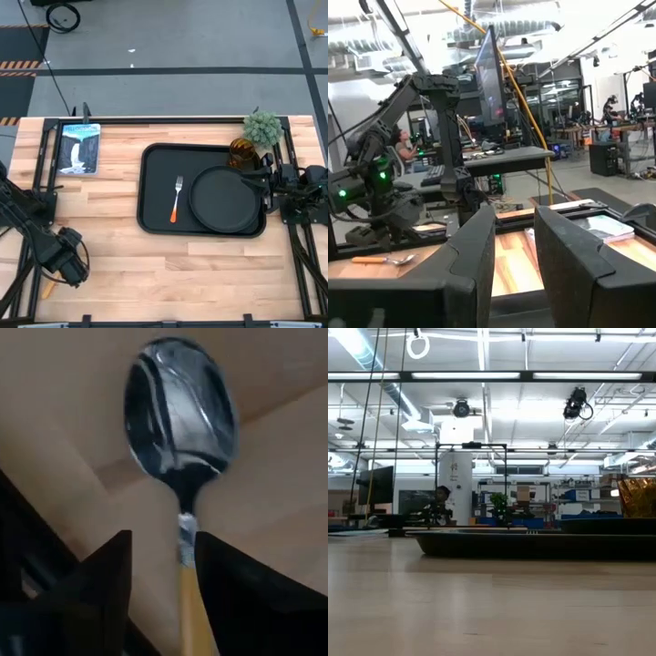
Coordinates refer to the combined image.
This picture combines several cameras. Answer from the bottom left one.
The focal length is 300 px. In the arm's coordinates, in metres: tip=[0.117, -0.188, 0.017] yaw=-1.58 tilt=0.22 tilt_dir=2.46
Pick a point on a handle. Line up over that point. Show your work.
Handle: pixel (189, 600)
Spot straight below the gripper: (171, 504)
Offset right in the image ≈ 0.012 m
Offset up in the image ≈ -0.051 m
Image right, in the arm's axes = (cos(yaw), sin(yaw)) = (cos(-1.58), sin(-1.58)) = (-0.009, -1.000)
Image up, in the arm's axes = (-sin(yaw), cos(yaw)) = (1.000, -0.009)
Move = offset right × image right + offset up × image up = 0.012 × (-0.009, -1.000) + (-0.051) × (1.000, -0.009) = (-0.051, -0.012) m
New position = tip + move = (0.117, -0.188) + (-0.051, -0.012) = (0.066, -0.200) m
Distance to move = √((-0.051)² + (-0.012)²) = 0.052 m
Lined up before the move (within 0.02 m)? 0.052 ≥ 0.02, so no
